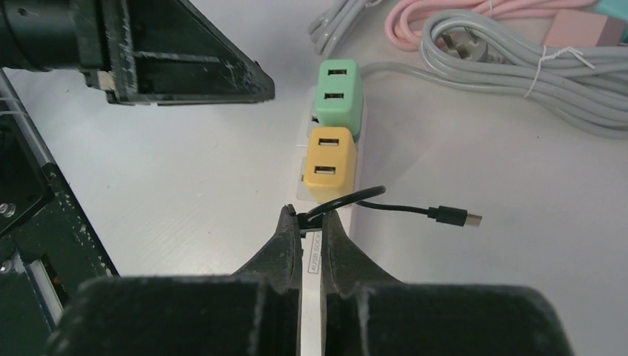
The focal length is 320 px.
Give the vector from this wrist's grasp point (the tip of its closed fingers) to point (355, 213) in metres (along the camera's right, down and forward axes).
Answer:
(0.031, 0.011, 0.096)

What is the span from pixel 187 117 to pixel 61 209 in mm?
147

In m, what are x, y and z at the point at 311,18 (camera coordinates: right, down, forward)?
(-0.005, -0.162, 0.324)

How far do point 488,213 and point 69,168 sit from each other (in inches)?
15.17

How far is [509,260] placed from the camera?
0.717 ft

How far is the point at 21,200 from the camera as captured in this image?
0.991ft

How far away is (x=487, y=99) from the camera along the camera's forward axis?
0.855ft

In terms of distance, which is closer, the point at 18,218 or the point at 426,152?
the point at 426,152

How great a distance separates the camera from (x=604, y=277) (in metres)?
0.205

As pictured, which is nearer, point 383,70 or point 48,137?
point 383,70

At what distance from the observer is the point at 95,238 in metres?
0.287

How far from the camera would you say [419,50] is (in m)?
0.263

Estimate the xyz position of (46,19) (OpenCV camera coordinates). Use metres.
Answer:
(-0.140, -0.082, 0.164)

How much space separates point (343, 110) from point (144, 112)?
234 millimetres

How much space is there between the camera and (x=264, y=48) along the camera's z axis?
322 millimetres

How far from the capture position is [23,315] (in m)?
0.266

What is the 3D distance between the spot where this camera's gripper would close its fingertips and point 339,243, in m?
0.050

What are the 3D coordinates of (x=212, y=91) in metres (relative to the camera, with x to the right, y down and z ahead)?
(-0.062, -0.051, 0.188)

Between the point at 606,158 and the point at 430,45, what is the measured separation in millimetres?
151

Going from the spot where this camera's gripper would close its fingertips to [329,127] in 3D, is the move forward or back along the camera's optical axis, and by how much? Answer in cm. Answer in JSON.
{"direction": "forward", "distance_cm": 4.6}

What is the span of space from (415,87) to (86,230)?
1.059 feet

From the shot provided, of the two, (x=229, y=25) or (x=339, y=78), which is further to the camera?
(x=229, y=25)

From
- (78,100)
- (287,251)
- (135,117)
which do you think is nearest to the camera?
(287,251)

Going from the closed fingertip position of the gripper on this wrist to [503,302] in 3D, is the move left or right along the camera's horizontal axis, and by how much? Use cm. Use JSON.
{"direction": "right", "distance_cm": 2.1}

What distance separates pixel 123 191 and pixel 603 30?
0.414 metres

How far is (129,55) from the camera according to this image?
16.2 centimetres

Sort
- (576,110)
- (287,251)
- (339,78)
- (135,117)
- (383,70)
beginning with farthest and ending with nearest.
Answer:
1. (135,117)
2. (383,70)
3. (576,110)
4. (339,78)
5. (287,251)
